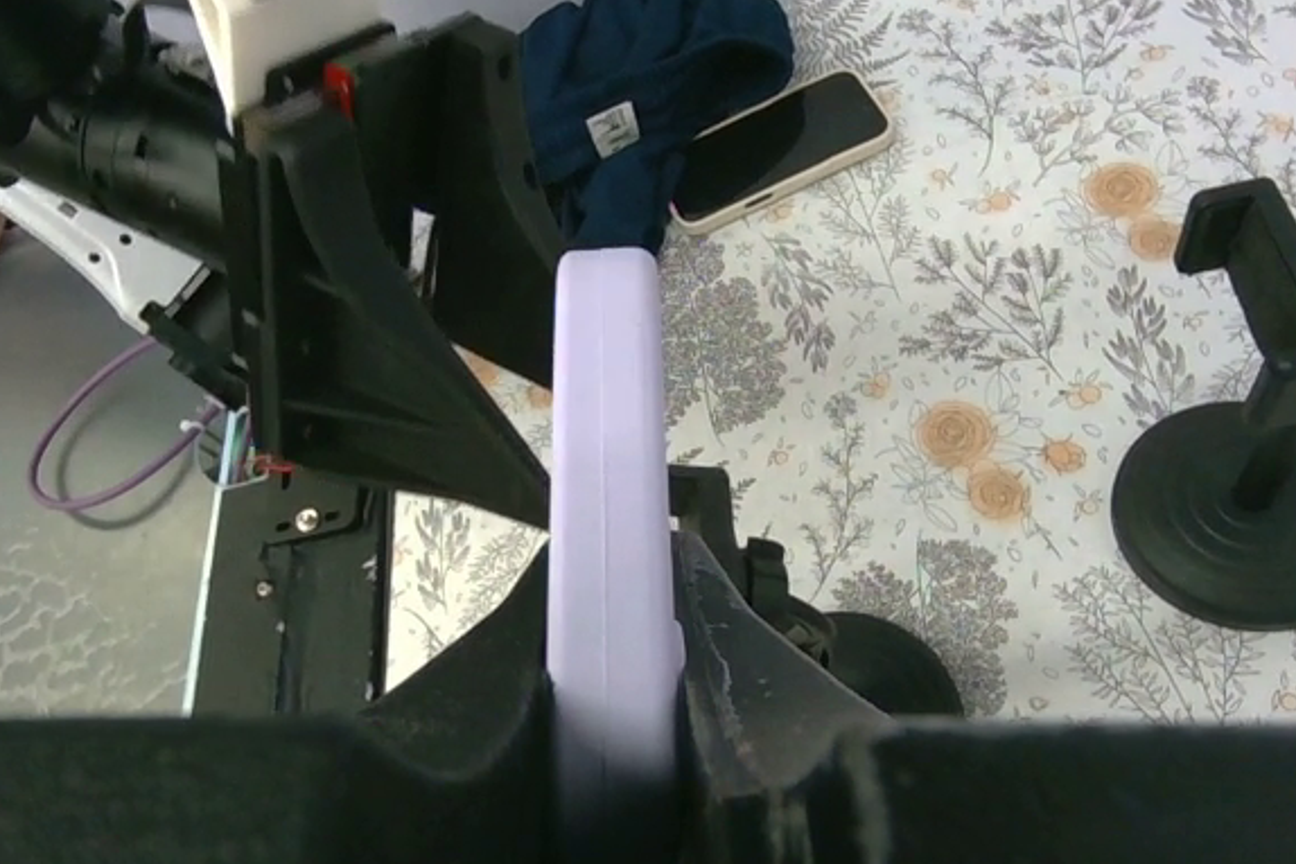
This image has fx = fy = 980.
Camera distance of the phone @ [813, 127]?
63.8 cm
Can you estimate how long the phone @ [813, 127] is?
14.3 cm
